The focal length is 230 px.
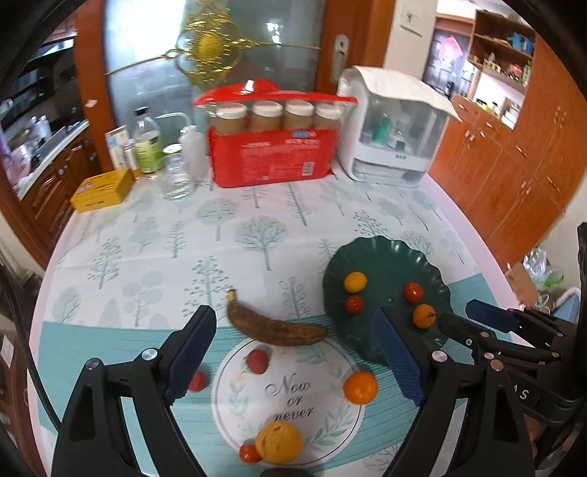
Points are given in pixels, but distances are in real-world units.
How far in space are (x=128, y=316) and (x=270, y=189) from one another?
0.393 meters

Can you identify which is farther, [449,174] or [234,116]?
[449,174]

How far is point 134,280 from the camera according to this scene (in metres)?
0.322

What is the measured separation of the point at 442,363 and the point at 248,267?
1.079 feet

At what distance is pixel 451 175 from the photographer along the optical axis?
166.6 cm

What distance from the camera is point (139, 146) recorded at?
0.420m

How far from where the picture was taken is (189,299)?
1.039 ft

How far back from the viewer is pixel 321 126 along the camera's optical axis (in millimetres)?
421

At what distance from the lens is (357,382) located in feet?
0.769

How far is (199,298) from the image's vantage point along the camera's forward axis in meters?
0.320

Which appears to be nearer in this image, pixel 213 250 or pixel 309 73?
pixel 213 250

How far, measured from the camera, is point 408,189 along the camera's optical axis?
571mm

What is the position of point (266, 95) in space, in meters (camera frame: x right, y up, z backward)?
(-0.048, 0.286, -0.352)

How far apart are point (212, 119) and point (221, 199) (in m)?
0.177

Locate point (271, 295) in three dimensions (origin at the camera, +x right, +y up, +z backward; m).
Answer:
(-0.032, -0.071, -0.338)

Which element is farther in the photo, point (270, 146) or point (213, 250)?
point (270, 146)

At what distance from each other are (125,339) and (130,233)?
0.228 metres

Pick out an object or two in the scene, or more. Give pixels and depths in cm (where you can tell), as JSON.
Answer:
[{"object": "yellow box", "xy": [100, 191]}, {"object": "bigger yellow-orange fruit", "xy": [279, 442], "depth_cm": 17.0}, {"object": "white lidded appliance", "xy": [392, 132], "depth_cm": 45.7}, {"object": "small tomato", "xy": [249, 453]}, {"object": "glass jar", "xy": [176, 172]}, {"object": "dark green scalloped plate", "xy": [385, 257], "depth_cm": 38.8}]
